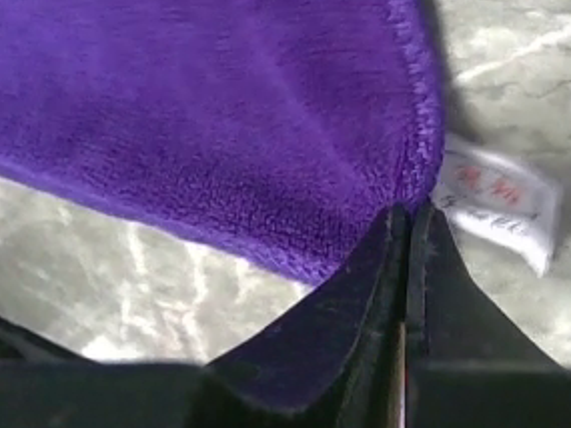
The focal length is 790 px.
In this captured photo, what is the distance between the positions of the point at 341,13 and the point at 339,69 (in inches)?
0.49

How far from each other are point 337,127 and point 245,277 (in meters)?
0.087

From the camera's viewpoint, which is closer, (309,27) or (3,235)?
(309,27)

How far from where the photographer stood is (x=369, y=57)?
144 millimetres

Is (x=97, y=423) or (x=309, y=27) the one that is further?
(x=309, y=27)

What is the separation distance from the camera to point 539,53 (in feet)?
0.401

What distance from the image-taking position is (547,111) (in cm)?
12.8

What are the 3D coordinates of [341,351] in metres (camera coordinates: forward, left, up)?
(0.084, -0.006, -0.014)

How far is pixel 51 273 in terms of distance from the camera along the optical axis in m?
0.346

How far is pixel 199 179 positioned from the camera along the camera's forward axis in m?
0.197

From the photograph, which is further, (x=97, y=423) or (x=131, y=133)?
(x=131, y=133)

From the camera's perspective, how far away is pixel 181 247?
0.829ft

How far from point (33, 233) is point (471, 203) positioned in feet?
0.724

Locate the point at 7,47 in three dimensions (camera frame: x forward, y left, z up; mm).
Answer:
(231, 76, 47)

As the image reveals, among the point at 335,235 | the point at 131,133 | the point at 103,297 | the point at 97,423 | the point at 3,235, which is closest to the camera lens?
the point at 97,423

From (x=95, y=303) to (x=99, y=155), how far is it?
0.128 metres

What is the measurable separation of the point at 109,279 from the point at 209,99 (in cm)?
14.0

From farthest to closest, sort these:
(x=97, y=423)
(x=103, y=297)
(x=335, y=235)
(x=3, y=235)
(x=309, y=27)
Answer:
(x=3, y=235), (x=103, y=297), (x=335, y=235), (x=309, y=27), (x=97, y=423)

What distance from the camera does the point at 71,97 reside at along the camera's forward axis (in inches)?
8.74

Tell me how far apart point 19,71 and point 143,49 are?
0.200ft

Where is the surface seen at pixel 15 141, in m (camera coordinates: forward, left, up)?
(0.243, 0.076, 0.022)

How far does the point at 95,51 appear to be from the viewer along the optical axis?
203 mm

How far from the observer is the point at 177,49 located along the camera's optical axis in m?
0.180
